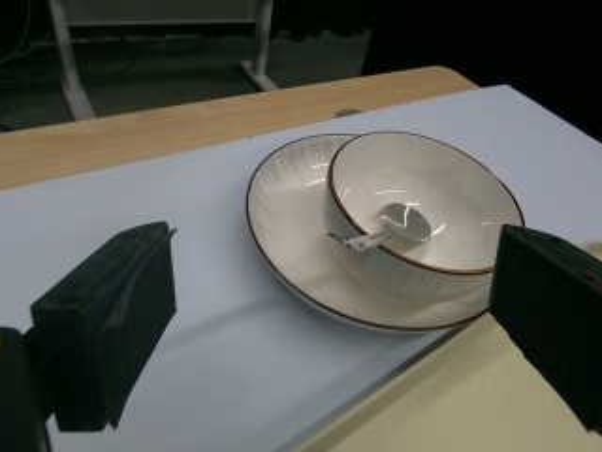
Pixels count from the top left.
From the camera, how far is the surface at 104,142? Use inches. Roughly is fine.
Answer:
~14 inches.
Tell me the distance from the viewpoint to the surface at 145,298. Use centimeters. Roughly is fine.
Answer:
~8 centimeters.
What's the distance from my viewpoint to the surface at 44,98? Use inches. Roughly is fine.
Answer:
~57 inches.
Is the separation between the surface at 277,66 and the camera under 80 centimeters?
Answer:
No.
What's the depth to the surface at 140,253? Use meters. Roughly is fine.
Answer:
~0.08 meters.
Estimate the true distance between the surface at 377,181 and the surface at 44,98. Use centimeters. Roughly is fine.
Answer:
~160 centimeters.
